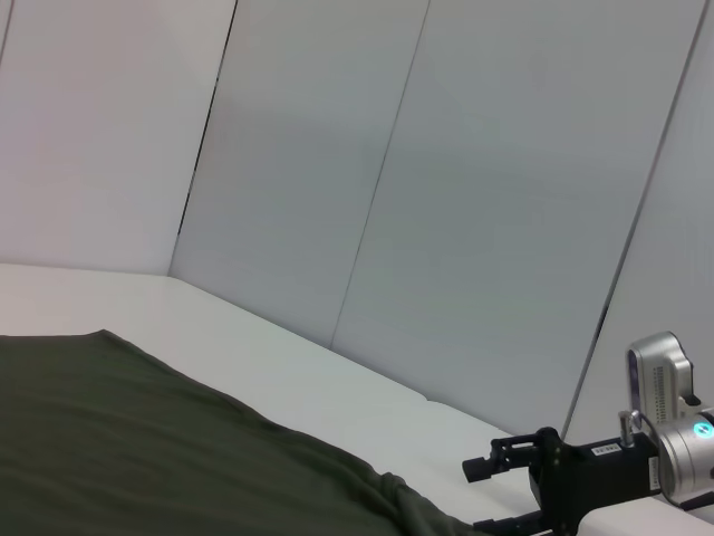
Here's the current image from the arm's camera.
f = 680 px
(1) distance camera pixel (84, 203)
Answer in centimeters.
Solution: 106.9 centimeters
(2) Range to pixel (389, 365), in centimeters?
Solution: 101.7 centimeters
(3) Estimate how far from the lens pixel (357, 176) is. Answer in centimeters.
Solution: 105.7 centimeters
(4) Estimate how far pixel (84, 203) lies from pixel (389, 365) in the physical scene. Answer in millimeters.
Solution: 537 millimeters
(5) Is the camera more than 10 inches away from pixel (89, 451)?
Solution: yes
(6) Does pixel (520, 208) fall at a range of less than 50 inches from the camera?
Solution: yes
